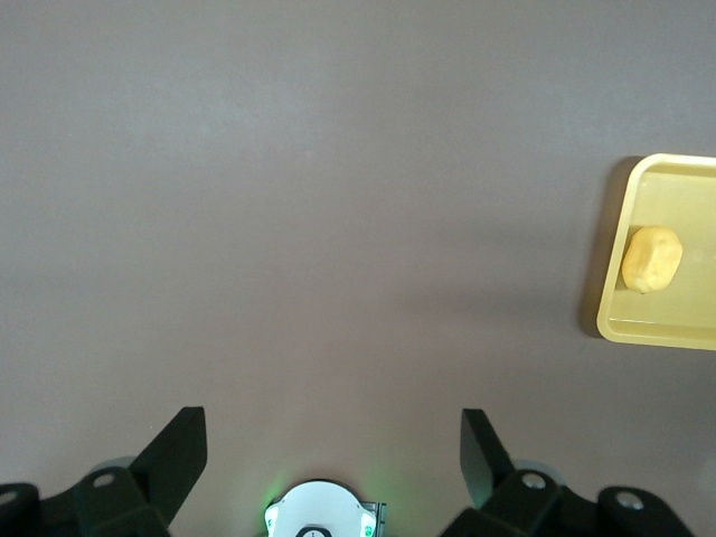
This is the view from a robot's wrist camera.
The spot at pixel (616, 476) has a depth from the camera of 27.4 inches.
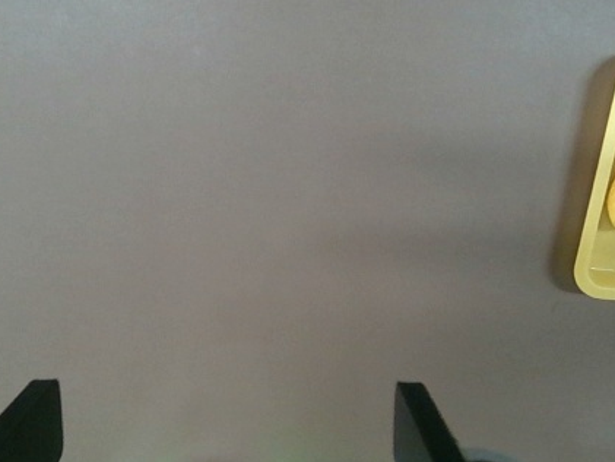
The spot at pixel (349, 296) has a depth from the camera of 26.2 inches.
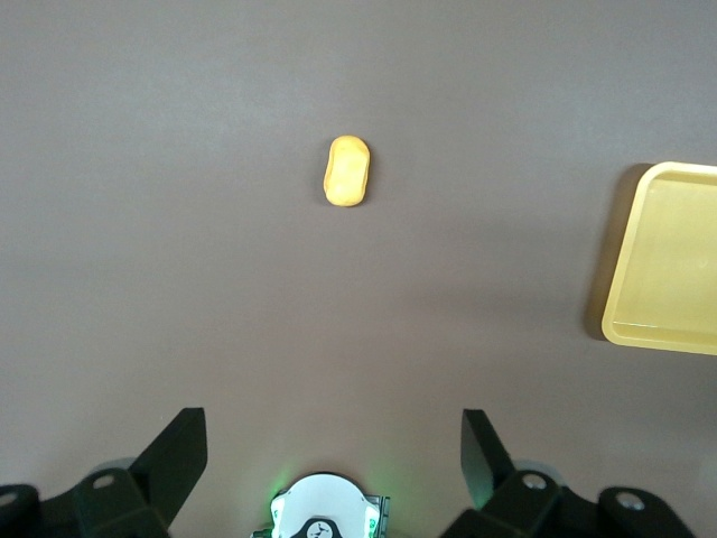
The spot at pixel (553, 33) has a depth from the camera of 21.9 inches.
